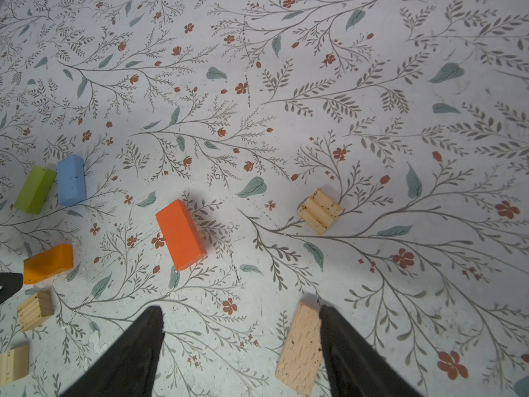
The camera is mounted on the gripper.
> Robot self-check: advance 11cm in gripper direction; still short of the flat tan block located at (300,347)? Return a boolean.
false
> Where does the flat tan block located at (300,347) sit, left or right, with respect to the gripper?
right
